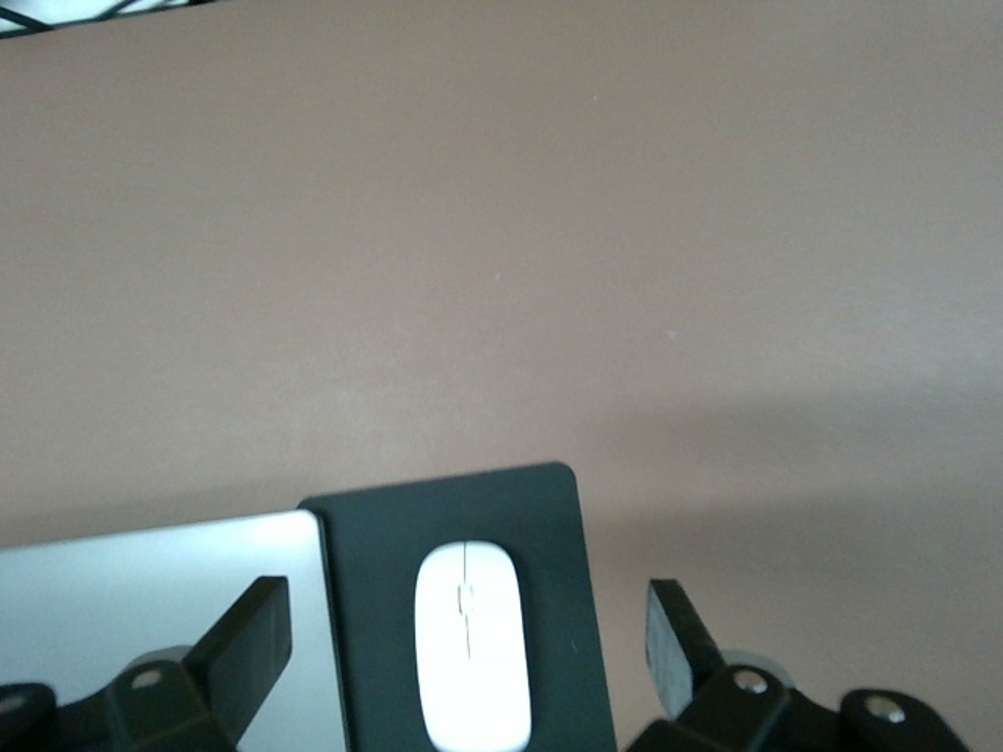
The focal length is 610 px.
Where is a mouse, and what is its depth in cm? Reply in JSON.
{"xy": [467, 607], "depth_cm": 32.5}
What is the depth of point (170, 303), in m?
0.368
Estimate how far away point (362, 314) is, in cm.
35.5
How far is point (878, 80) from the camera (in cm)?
33.7
